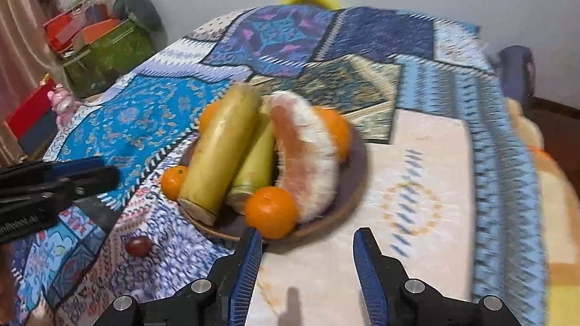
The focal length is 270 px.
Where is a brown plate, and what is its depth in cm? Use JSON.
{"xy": [229, 224], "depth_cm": 20.7}
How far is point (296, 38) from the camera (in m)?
0.480
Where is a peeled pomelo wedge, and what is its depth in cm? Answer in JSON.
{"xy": [309, 169], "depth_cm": 19.6}
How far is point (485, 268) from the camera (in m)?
0.174
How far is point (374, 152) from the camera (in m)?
0.271
